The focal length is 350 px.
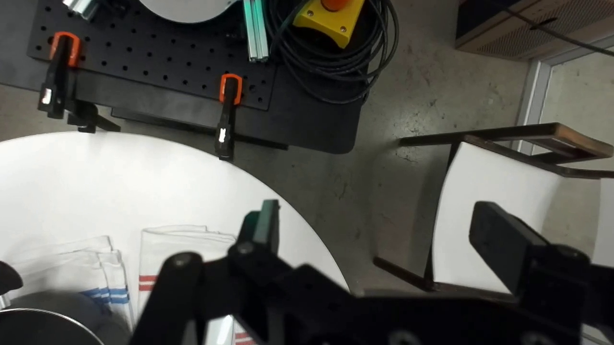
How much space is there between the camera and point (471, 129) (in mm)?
1543

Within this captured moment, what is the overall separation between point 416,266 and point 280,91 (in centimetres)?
123.1

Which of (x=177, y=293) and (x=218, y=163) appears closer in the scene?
(x=177, y=293)

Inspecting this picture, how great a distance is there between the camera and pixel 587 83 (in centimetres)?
165.3

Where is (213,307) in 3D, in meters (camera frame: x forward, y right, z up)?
(0.110, -0.029, -0.042)

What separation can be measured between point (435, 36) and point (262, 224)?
5.226ft

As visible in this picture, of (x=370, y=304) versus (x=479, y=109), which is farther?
(x=479, y=109)

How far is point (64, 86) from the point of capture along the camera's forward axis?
426 mm

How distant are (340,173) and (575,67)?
4.044 ft

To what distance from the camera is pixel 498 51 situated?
150.4 centimetres

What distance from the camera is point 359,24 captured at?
0.507m

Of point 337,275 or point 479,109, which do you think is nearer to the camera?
point 337,275

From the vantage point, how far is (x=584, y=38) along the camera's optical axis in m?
1.273

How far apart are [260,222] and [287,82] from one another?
1.288 ft

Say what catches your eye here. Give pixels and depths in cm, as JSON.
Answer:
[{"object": "pot", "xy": [42, 327], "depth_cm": 53.9}, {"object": "chair", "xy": [462, 220], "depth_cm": 101.5}]

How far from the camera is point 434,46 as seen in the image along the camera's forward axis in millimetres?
1497

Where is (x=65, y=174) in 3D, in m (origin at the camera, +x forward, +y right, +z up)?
(0.546, -0.376, 0.000)

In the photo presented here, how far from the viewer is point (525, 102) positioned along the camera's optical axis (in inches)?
62.09
